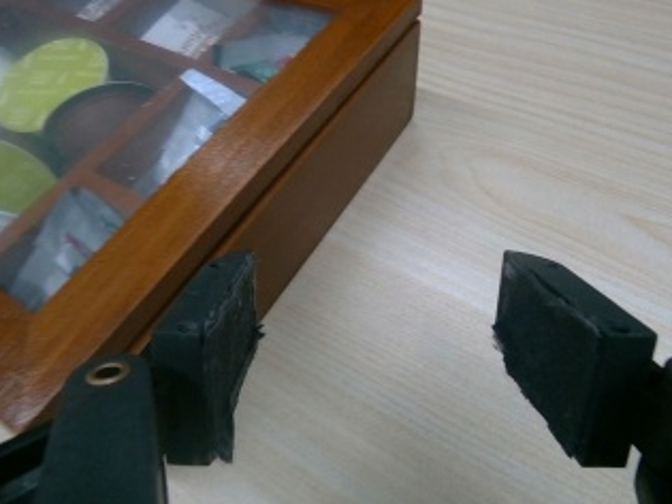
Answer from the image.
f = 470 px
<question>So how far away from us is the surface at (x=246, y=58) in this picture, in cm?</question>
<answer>18.7</answer>
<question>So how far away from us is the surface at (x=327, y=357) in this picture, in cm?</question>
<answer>17.1</answer>
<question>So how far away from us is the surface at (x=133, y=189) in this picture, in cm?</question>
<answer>15.3</answer>
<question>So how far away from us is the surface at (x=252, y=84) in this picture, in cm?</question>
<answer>17.7</answer>
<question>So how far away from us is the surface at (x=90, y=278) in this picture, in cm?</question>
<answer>12.3</answer>
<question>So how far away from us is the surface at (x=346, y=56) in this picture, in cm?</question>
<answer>16.6</answer>
